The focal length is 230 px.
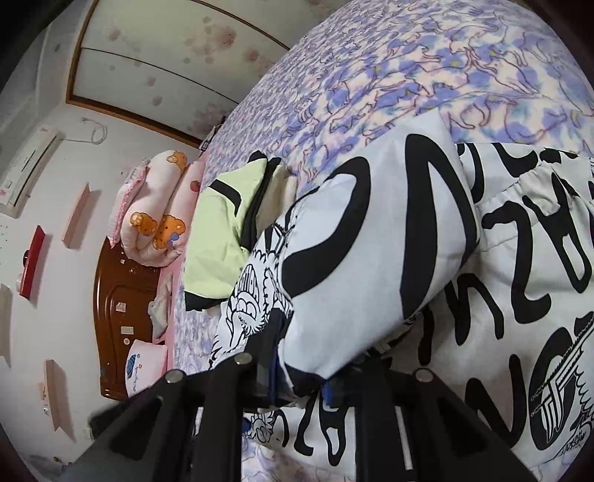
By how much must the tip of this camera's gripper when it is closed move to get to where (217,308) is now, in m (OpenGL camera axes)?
(-0.220, -0.108, -0.453)

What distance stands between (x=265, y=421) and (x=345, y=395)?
0.32 metres

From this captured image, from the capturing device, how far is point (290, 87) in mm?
621

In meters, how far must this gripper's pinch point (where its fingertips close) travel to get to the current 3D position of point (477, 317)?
0.15

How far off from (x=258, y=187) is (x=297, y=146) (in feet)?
0.50

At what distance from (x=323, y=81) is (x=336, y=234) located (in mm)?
571

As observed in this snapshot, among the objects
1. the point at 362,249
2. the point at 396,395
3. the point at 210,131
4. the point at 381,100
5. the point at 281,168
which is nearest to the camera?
the point at 396,395

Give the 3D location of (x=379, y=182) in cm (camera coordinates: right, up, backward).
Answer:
(3.6, 3.2, -9.4)

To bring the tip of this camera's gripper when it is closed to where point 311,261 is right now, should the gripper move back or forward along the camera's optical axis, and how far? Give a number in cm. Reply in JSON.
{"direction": "back", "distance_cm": 3.9}

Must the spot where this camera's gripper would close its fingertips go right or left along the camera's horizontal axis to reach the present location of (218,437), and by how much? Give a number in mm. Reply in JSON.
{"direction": "left", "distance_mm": 22}

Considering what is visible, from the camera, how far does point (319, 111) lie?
425 mm

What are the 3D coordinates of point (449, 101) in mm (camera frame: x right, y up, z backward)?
(199, 202, -197)

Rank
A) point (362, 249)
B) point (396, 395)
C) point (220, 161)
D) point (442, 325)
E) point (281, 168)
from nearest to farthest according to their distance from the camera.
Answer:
point (396, 395) → point (362, 249) → point (442, 325) → point (281, 168) → point (220, 161)

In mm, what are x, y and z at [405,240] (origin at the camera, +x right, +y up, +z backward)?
(45, 6, -88)

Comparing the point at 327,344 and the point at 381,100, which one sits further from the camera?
the point at 381,100

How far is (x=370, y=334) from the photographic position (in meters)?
0.09

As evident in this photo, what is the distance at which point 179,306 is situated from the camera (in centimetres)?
78.7

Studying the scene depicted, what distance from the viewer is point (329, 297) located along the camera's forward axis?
0.286 feet

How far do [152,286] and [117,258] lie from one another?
31.9 cm

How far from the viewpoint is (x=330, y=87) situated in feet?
1.39

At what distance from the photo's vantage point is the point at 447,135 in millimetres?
97

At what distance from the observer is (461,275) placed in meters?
0.15

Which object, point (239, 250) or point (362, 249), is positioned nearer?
point (362, 249)

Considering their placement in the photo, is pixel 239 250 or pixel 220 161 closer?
pixel 239 250

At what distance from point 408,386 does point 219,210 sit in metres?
0.46

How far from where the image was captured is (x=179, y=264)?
106.9 centimetres

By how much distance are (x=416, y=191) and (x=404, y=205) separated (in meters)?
0.01
